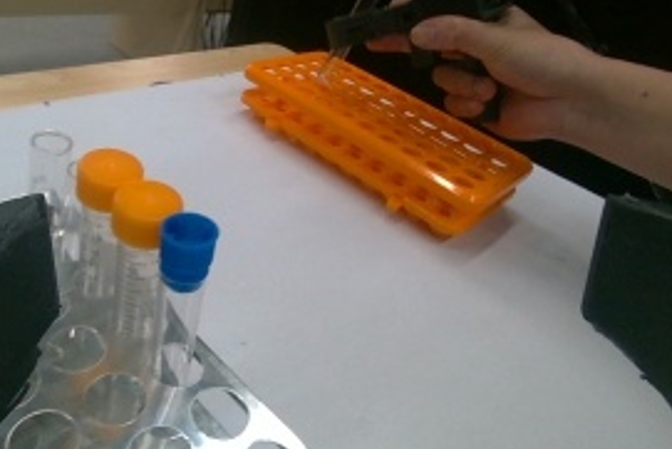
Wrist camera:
to get centred horizontally in the frame, the orange rack at column 442, row 172 needs to go left.
In this photo, the way the blue cap at column 187, row 229 must go, left or right, to reach the orange rack at column 442, row 172 is right.
versus the blue cap at column 187, row 229, the orange rack at column 442, row 172 in camera depth: farther
